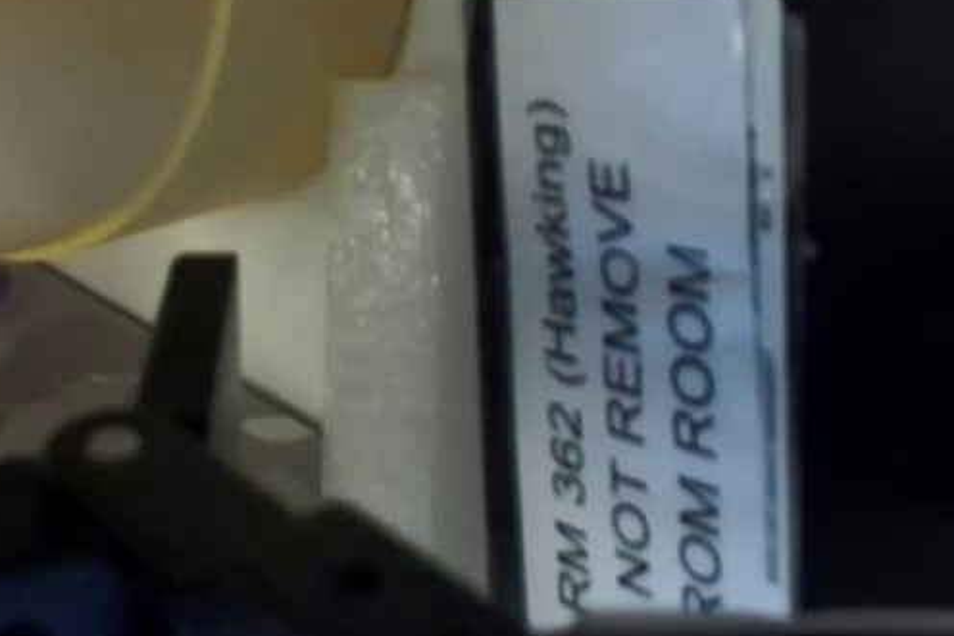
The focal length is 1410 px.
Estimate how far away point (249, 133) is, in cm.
19.2
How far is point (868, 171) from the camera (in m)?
0.133
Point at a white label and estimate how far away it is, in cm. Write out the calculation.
Location: (633, 62)
Edges: (509, 308), (785, 294)
Apparent span = √((785 − 509)² + (308 − 294)²) = 276 px
True span ≈ 2.8 cm
Depth = focal length × true span / apparent span = 1410 × 2.8 / 276 = 14.3 cm
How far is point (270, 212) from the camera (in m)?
0.236
